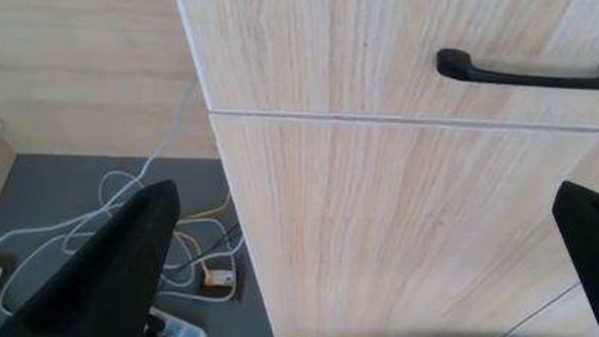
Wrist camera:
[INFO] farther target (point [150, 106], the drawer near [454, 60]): point [150, 106]
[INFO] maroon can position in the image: not in frame
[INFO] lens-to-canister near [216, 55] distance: not in view
